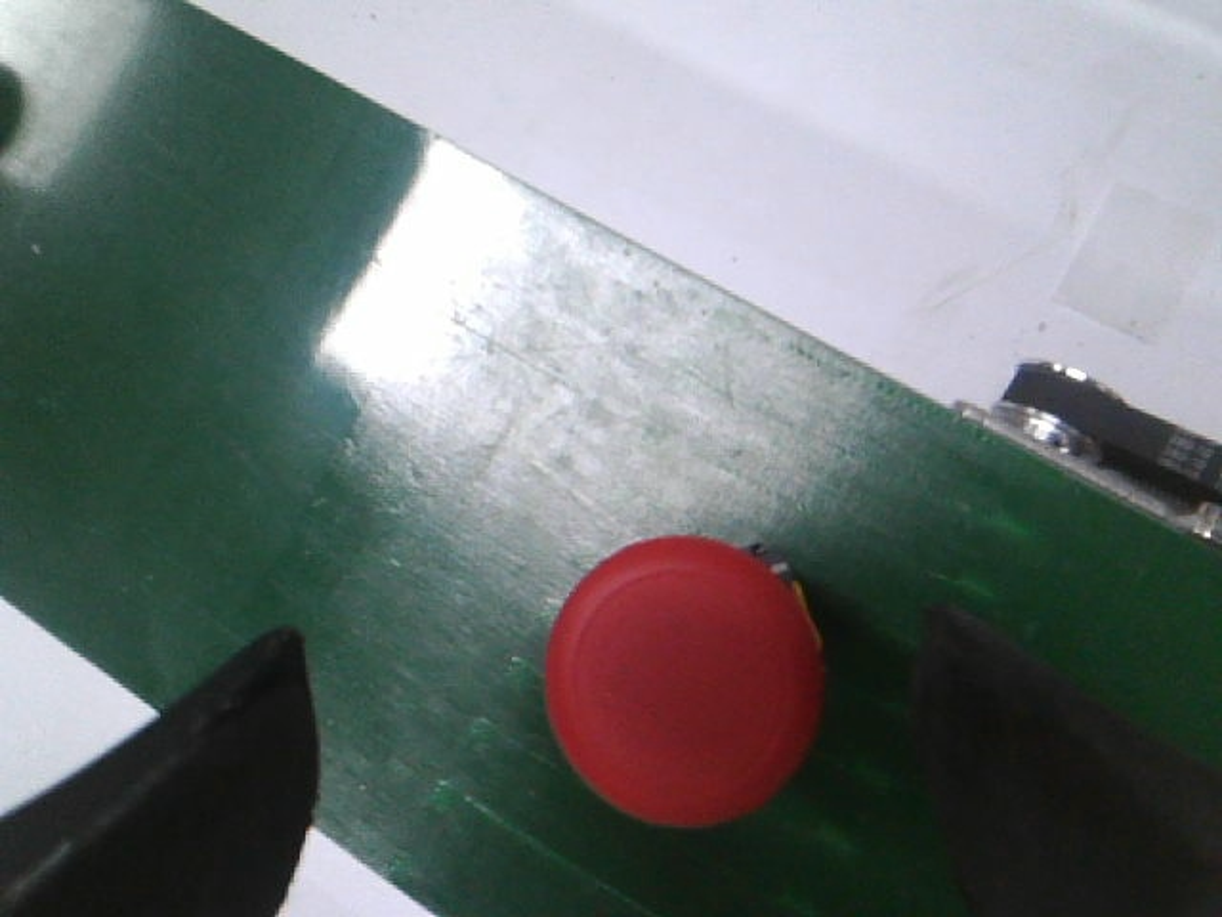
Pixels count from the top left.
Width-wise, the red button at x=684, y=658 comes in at 39 mm.
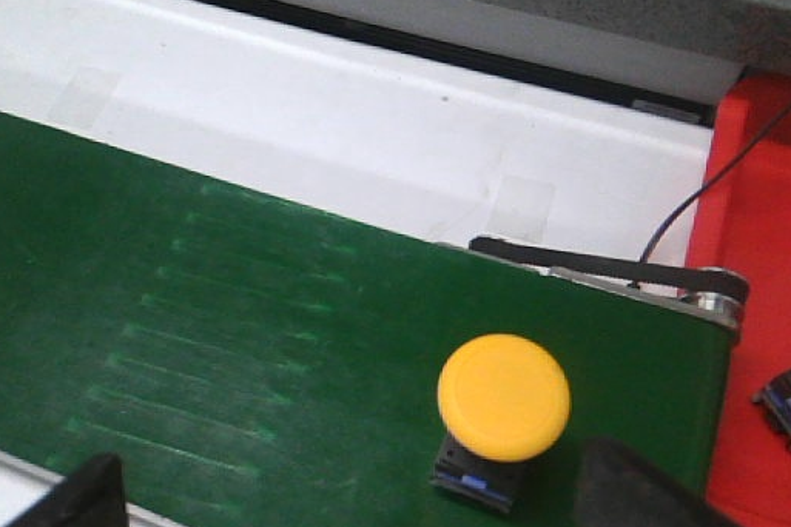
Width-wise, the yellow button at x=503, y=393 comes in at 40 mm.
